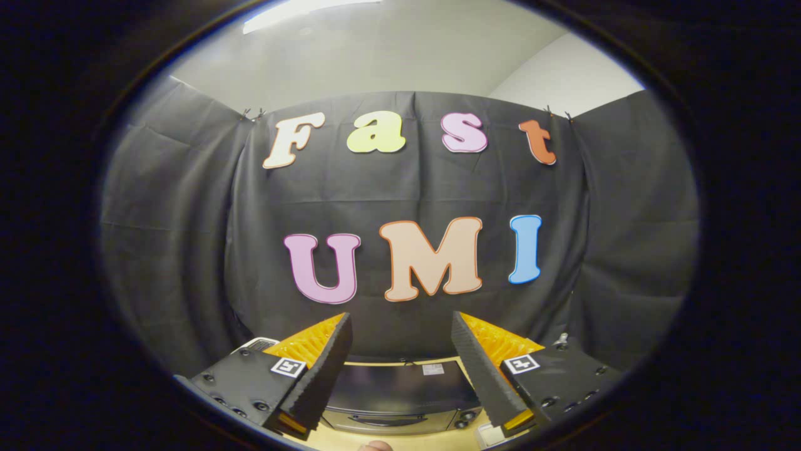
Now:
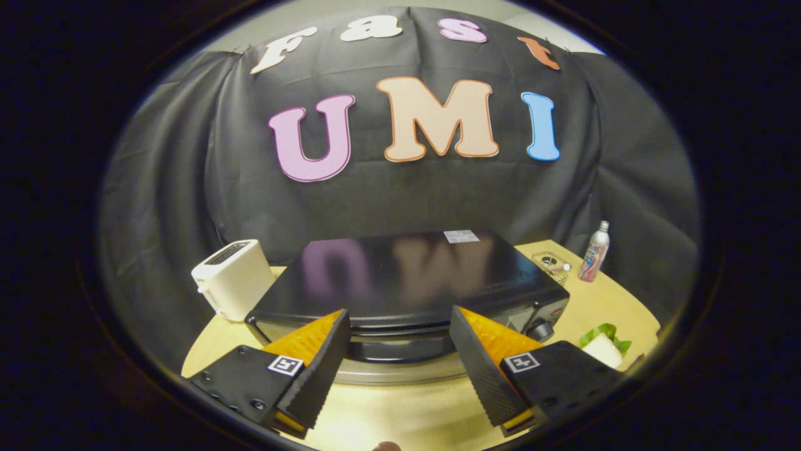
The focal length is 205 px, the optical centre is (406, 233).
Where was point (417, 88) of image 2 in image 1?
[414, 233]
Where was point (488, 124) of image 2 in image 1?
[474, 262]
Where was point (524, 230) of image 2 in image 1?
hidden
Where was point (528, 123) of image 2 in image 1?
[513, 250]
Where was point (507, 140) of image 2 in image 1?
[492, 270]
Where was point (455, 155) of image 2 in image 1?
[443, 293]
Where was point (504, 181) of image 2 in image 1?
[484, 307]
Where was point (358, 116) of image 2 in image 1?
[363, 254]
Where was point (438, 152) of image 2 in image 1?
[429, 293]
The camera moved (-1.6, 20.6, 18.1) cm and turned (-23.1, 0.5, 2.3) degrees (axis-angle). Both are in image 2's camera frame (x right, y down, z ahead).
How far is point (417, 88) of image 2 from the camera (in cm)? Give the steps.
Same point in image 1: (414, 233)
Lens distortion: too large to triangulate
Depth by eye ≈ 44.6 cm
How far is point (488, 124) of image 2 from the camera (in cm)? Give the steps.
Same point in image 1: (474, 262)
Lens distortion: too large to triangulate
Depth by eye ≈ 51.7 cm
